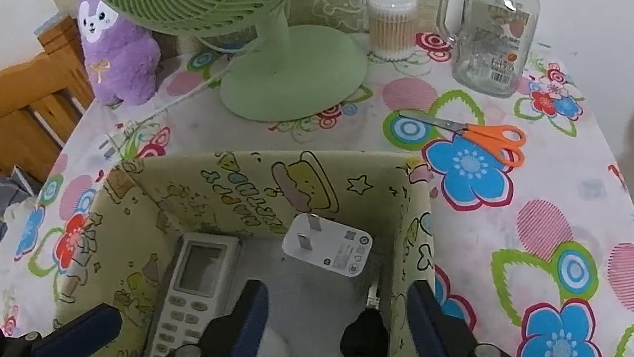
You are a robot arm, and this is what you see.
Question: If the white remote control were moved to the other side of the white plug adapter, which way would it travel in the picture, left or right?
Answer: right

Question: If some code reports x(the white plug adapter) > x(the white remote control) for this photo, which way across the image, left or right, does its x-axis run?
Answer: right

